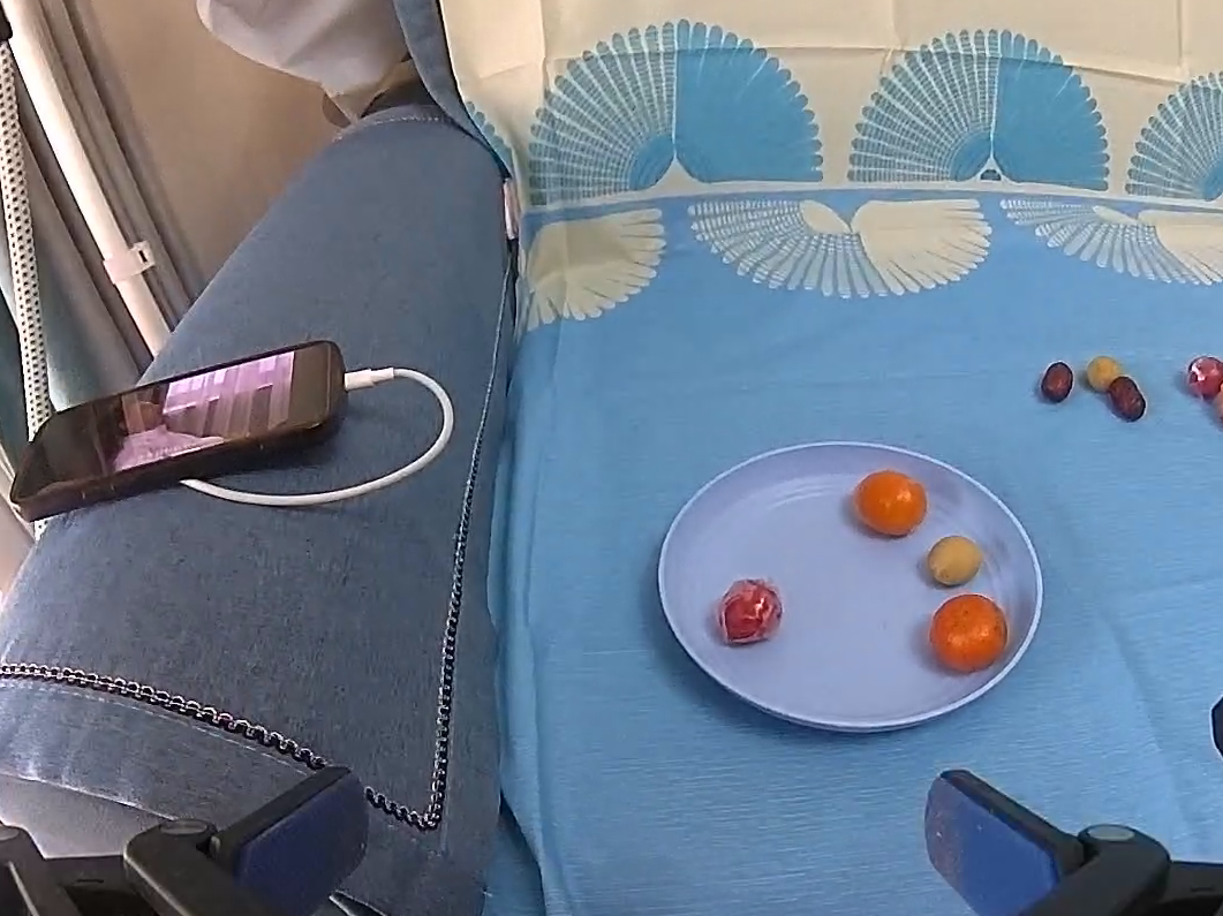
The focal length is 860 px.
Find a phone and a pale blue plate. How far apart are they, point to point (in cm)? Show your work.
Phone: pixel (181, 423), depth: about 33.8 cm
Pale blue plate: pixel (815, 688), depth: about 40.9 cm
Gap across the image: about 31.4 cm
Depth gap = 40.9 - 33.8 = 7.1 cm
Total distance = sqrt(gap across the image^2 + depth gap^2) = sqrt(31.4^2 + 7.1^2) = 32.2 cm
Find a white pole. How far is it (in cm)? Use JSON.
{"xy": [65, 134], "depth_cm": 58.5}
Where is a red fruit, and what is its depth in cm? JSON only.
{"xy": [748, 611], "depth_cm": 42.0}
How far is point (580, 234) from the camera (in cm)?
73.1
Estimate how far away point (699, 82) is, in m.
0.67
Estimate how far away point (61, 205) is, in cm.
70.2
